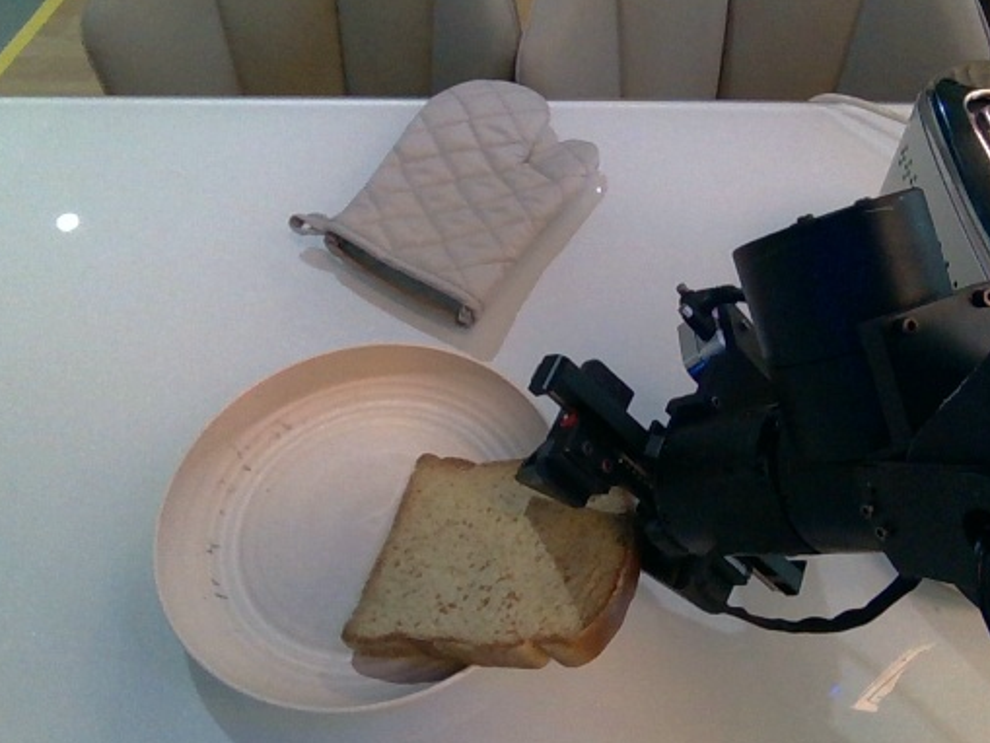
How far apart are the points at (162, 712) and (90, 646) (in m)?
0.055
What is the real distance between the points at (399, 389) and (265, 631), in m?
0.176
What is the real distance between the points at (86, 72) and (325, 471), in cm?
72.0
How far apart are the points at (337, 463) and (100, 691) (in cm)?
17.3
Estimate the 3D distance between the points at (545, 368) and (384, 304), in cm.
30.8
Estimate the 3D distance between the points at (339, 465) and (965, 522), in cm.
37.0
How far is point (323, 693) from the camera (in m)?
0.383
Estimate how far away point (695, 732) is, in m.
0.383
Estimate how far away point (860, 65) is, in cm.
83.3
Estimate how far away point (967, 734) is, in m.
0.388
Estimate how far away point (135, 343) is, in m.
0.552
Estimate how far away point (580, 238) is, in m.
0.618
